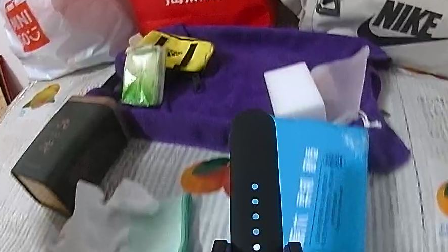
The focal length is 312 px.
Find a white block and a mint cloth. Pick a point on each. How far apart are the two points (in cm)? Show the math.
White block: at (294, 88), depth ≈ 31.2 cm
Mint cloth: at (160, 232), depth ≈ 26.0 cm
Difference across the image ≈ 18.6 cm
Depth difference = 31.2 − 26.0 = 5.2 cm
Straight-line distance = √(difference across the image² + depth difference²) = √(18.6² + 5.2²) = 19.3 cm
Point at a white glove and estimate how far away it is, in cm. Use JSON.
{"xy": [90, 237], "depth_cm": 24.0}
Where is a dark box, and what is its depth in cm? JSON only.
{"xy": [69, 151], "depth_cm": 25.6}
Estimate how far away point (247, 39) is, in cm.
42.6
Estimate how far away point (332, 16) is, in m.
0.373
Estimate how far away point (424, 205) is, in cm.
25.4
